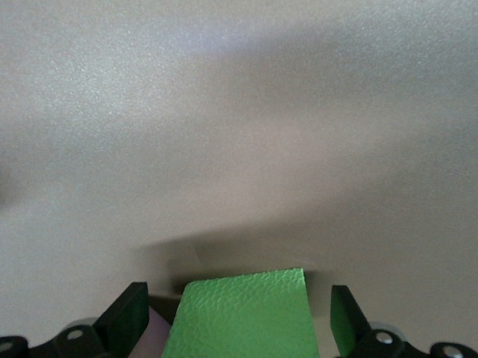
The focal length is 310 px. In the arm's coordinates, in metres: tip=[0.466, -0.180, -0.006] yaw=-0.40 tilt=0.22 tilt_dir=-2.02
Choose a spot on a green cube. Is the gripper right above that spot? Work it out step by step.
Green cube: pixel (242, 325)
Where the gripper would land: (240, 299)
Gap right in the image ≈ 0.004 m
Gap up in the image ≈ 0.018 m, after correcting for the viewing angle (in raw pixels, the point is below the landing spot)
Image right, in the arm's axes = (cos(yaw), sin(yaw)) = (cos(-0.40), sin(-0.40)) = (0.921, -0.389)
Image up, in the arm's axes = (-sin(yaw), cos(yaw)) = (0.389, 0.921)
Move = gap right × image right + gap up × image up = 0.004 × (0.921, -0.389) + 0.018 × (0.389, 0.921) = (0.011, 0.015) m
New position = tip + move = (0.466, -0.180) + (0.011, 0.015) = (0.477, -0.165) m
Distance to move = √(0.011² + 0.015²) = 0.019 m
Lined up (within 0.02 m)? 0.019 < 0.02, so yes
